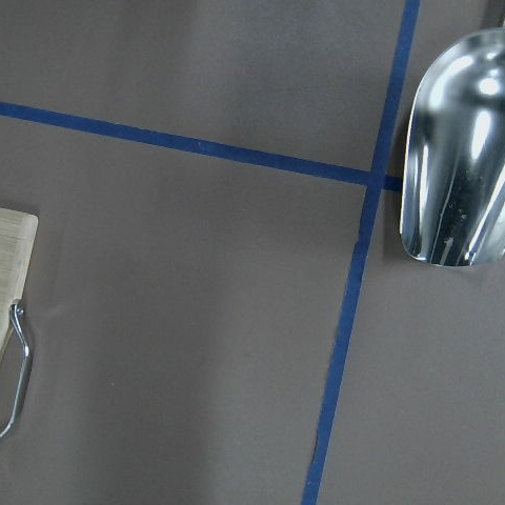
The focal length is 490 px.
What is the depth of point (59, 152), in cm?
35.6
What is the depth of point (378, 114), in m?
0.342
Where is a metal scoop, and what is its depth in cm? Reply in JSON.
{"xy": [473, 181], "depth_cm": 30.9}
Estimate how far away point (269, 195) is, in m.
0.346
